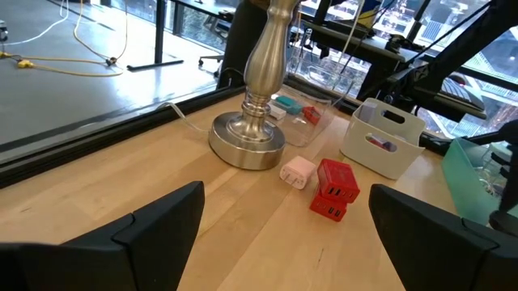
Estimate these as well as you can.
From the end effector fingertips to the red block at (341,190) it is 0.254 m.
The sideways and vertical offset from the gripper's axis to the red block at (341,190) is 0.093 m to the right and 0.113 m down.
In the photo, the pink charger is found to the right of the gripper.
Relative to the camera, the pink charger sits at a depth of 0.394 m.
